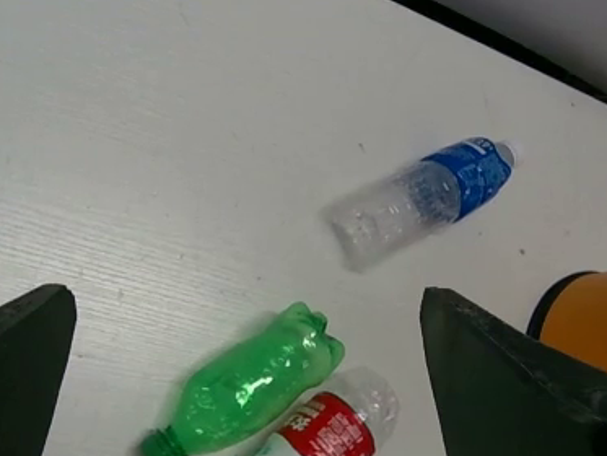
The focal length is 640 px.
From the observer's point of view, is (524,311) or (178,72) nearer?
(178,72)

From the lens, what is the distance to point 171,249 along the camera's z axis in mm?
492

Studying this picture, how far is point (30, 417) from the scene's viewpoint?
122mm

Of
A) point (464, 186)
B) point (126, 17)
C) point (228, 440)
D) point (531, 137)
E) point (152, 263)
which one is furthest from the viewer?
point (531, 137)

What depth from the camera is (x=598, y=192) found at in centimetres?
73.4

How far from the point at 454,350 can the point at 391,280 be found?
457 millimetres

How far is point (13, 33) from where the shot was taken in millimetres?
472

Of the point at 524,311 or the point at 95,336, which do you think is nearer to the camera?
the point at 95,336

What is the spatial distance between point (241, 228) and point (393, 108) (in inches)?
8.13

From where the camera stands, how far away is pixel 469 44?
693 millimetres

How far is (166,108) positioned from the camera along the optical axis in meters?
0.516

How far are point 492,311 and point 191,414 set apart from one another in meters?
0.323

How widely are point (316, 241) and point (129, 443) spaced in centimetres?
22.2

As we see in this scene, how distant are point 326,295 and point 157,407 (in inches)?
6.65

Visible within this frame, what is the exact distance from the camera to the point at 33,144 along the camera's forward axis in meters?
0.460

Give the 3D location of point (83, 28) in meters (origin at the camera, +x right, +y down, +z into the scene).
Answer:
(-0.175, -0.159, 0.498)

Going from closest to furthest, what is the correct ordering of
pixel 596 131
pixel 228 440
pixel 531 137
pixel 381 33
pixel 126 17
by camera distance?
1. pixel 228 440
2. pixel 126 17
3. pixel 381 33
4. pixel 531 137
5. pixel 596 131

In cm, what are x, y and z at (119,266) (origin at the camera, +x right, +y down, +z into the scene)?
(-13.8, 2.9, 47.1)

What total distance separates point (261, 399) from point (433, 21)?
1.439ft

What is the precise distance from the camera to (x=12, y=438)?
0.114 metres

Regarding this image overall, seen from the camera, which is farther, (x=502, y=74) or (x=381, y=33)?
(x=502, y=74)

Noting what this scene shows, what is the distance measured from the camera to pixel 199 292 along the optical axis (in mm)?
494

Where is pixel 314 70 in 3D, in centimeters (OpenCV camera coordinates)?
(1.0, -14.5, 59.2)
